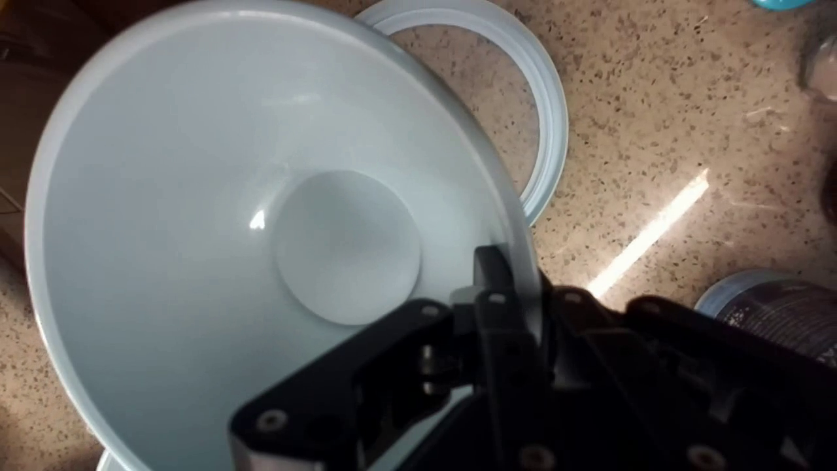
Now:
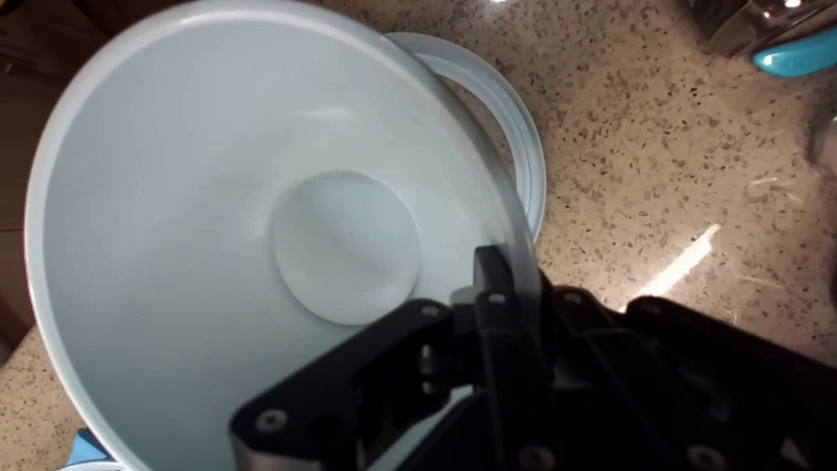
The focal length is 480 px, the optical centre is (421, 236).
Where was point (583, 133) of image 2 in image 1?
[598, 74]
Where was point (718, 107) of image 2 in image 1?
[719, 42]
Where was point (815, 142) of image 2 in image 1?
[806, 68]
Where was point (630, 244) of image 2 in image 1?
[644, 173]
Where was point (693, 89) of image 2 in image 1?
[696, 27]
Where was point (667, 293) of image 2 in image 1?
[678, 214]
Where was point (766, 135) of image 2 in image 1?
[762, 65]
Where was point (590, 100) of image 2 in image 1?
[603, 43]
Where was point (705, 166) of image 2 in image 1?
[708, 97]
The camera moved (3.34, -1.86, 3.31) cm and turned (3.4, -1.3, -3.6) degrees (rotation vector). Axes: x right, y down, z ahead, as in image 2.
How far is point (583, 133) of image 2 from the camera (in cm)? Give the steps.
Match in image 1: (598, 74)
Lens distortion: small
Without the rotation = (598, 74) rotated by (-3.4, 1.3, 3.6) degrees = (616, 115)
Disparity in x = 616 − 583 = 33 px
Pixels from centre = 616 − 421 = 195 px
Depth = (focal length × move right − pixels from centre × move ahead) / disparity = (480 × 3.34 − 195 × 3.31) / 33 = (1603.2 − 645.45) / 33 = 957.75 / 33 = 29.0 cm
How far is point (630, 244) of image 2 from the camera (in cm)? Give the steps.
Match in image 1: (644, 173)
Lens distortion: small
Without the rotation = (644, 173) rotated by (-3.4, 1.3, 3.6) degrees = (659, 216)
Disparity in x = 659 − 630 = 29 px
Pixels from centre = 659 − 421 = 238 px
Depth = (focal length × move right − pixels from centre × move ahead) / disparity = (480 × 3.34 − 238 × 3.31) / 29 = (1603.2 − 787.78) / 29 = 815.42 / 29 = 28.1 cm
